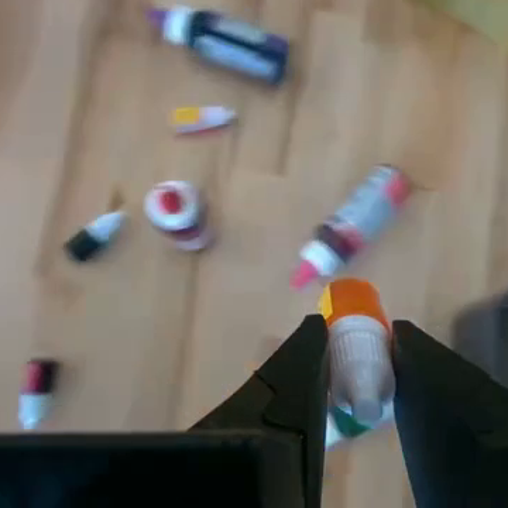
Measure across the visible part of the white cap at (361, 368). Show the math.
Physical size ≈ 2.5 cm
Edges: (360, 315), (363, 423)
Size in pixels = √((363 - 360)² + (423 - 315)²) = 108 px
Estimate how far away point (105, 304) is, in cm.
34.9
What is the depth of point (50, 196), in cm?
35.4
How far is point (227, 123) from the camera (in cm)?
37.7
